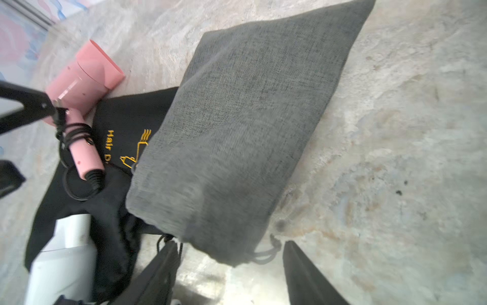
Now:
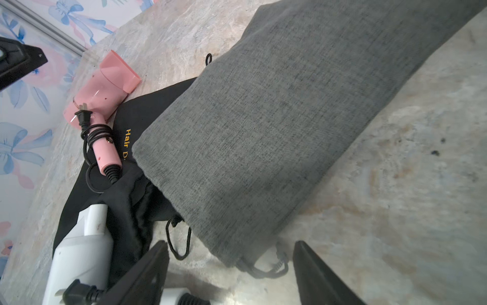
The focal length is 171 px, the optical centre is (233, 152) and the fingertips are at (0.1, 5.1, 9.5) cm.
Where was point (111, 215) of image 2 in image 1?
[95, 225]
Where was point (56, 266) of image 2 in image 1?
[36, 281]
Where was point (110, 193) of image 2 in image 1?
[95, 204]
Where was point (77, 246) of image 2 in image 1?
[59, 259]
